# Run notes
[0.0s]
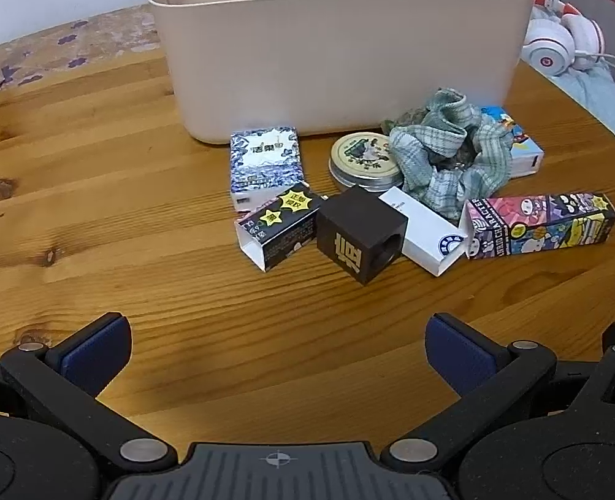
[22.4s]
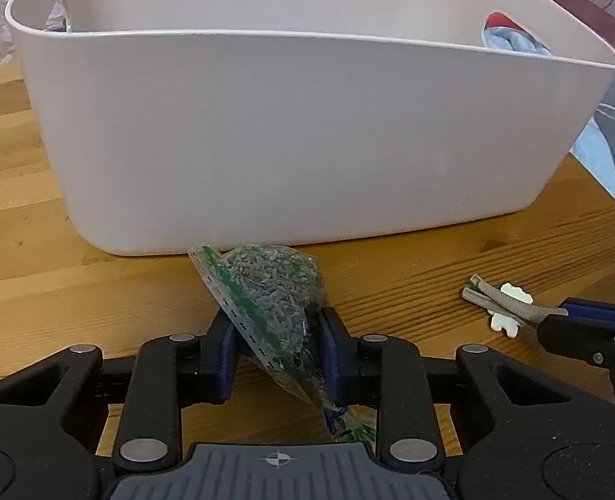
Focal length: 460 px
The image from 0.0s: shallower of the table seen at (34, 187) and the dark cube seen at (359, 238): dark cube
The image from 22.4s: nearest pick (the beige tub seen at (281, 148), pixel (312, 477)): pixel (312, 477)
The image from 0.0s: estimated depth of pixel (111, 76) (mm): 435
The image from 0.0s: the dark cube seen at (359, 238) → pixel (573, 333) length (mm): 139
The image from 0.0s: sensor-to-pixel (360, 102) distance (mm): 319
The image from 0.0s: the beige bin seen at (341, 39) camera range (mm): 274
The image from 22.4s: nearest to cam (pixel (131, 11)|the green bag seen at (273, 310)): green bag seen at (273, 310)
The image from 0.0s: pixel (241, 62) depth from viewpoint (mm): 278
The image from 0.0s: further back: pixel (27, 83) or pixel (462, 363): pixel (27, 83)
